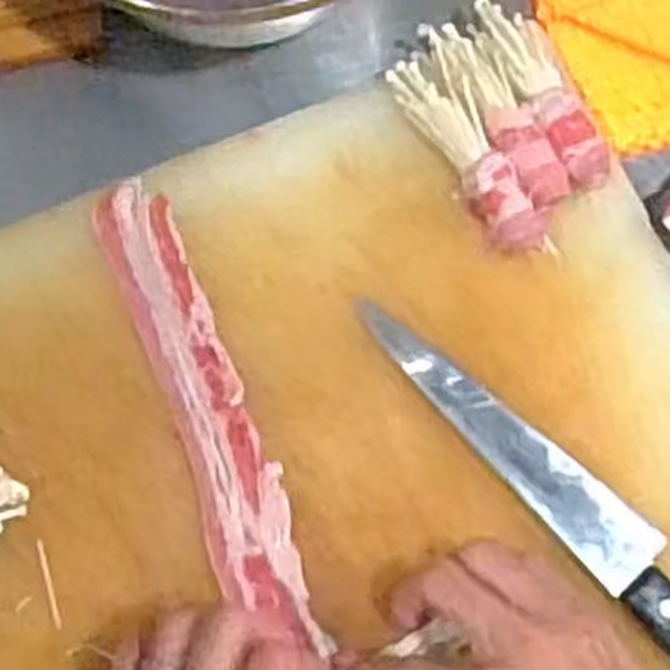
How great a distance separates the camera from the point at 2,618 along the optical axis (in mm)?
576

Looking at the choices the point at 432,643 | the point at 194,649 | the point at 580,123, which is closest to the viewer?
the point at 194,649

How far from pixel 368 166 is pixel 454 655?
0.833 ft

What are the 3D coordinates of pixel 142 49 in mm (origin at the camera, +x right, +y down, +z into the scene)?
(-117, -172, 695)

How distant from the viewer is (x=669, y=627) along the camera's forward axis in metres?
0.57

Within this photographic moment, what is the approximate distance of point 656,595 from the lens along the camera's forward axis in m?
0.57

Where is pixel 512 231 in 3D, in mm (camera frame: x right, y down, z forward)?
(92, -55, 616)

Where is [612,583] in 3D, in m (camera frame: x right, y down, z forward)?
(0.130, 0.116, 0.578)

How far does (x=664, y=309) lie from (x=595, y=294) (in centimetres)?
3.6

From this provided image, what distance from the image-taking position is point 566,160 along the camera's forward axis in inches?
24.73

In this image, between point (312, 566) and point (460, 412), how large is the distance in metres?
0.11

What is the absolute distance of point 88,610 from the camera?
58.0 cm

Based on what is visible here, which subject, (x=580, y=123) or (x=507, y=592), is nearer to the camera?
(x=507, y=592)

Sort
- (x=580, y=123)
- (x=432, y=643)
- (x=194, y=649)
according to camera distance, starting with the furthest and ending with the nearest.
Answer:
(x=580, y=123) → (x=432, y=643) → (x=194, y=649)

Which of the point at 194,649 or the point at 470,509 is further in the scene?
the point at 470,509

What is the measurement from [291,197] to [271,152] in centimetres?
3.0

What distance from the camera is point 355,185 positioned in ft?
2.10

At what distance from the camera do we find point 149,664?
0.51 m

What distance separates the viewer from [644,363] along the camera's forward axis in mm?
619

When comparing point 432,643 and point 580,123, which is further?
point 580,123

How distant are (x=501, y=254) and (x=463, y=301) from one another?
0.03m

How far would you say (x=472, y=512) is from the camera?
1.953 ft

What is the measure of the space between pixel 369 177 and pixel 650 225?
15.2 centimetres
